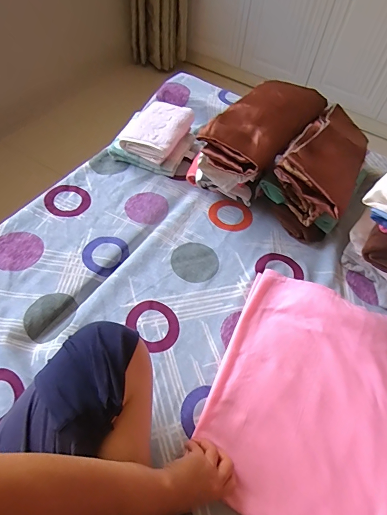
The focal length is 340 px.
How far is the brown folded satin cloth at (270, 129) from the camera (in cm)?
69.5
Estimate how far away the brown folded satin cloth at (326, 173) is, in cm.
69.4
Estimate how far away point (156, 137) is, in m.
0.797
